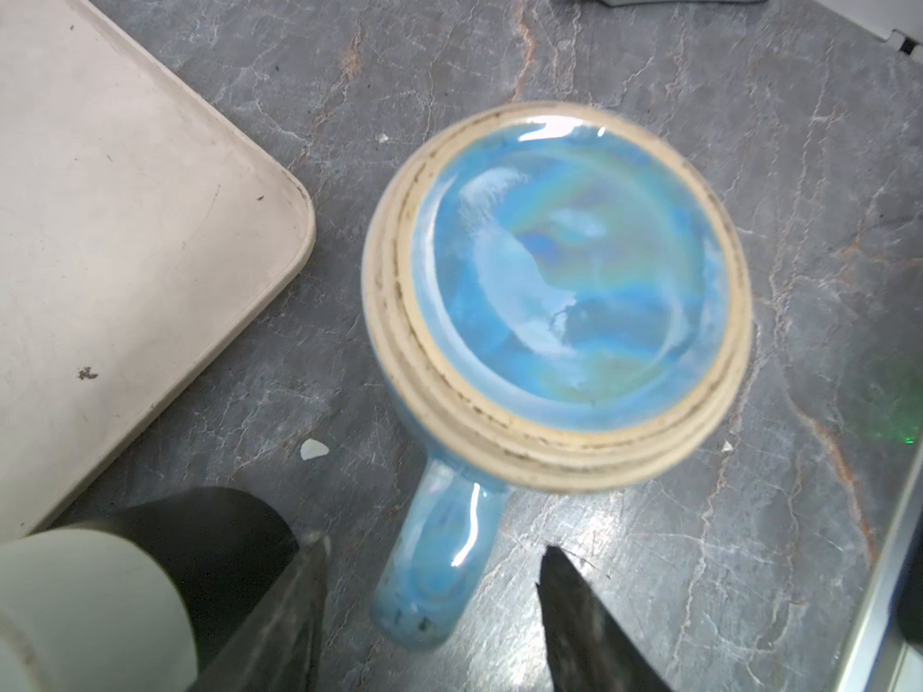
If the beige tray seen at column 88, row 229 were pushed a little toward the left edge of the frame, would it get farther from the centre?
Options: yes | no
yes
Which way should the beige tray seen at column 88, row 229 slide to reach the nearer side edge of the photo, right or left?
Options: left | right
left
